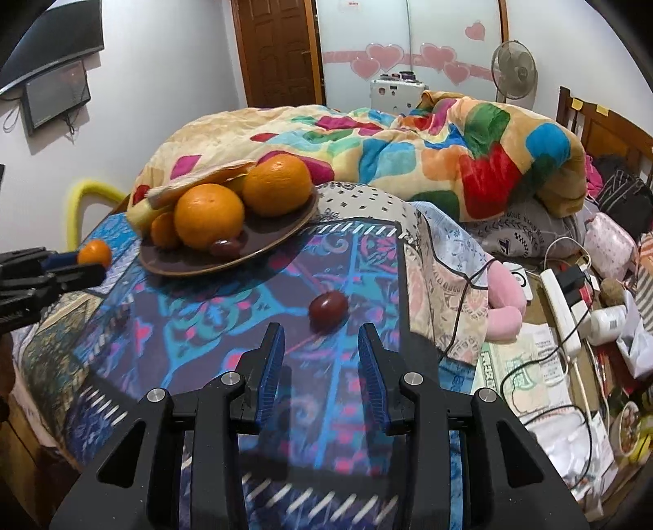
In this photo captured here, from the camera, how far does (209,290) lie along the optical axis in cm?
18.5

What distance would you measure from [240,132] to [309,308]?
2.497 feet

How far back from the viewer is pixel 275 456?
0.317 feet

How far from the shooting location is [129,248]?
258 millimetres

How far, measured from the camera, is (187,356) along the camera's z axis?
14.3cm

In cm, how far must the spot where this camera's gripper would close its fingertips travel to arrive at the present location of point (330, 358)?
1.6

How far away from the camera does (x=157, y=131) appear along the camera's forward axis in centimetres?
130.2

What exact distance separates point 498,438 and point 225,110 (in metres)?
2.833

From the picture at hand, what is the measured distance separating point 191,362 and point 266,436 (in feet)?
0.229

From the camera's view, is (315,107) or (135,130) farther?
(135,130)

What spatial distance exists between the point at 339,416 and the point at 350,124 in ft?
3.027

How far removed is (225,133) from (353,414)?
81.0 centimetres

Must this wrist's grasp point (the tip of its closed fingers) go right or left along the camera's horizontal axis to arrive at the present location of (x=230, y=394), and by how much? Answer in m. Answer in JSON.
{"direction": "left", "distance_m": 0.029}

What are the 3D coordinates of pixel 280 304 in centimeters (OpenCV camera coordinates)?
(-2.6, 2.3, 17.0)

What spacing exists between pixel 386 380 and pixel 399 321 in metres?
0.077

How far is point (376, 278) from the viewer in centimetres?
17.6

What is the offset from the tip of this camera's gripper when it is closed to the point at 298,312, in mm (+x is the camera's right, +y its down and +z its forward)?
(-15, -9, 34)

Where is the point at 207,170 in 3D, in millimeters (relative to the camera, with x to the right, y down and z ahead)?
(-106, -94, 209)

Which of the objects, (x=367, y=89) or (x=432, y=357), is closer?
(x=432, y=357)

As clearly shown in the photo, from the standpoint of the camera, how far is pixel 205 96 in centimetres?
171.7

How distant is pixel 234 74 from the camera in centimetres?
202.4

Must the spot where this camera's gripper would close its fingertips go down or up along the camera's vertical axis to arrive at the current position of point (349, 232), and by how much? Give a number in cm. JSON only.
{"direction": "up", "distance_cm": 6.9}

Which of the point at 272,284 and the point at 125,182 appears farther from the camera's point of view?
the point at 125,182

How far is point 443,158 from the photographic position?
1.397 ft

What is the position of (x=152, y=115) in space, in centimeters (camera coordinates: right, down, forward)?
(-114.5, -106.2, 120.6)

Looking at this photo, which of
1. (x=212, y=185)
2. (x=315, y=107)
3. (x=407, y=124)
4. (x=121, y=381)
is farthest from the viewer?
(x=315, y=107)

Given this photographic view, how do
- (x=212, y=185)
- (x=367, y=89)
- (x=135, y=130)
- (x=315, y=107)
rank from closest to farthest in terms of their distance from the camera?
(x=212, y=185), (x=315, y=107), (x=135, y=130), (x=367, y=89)
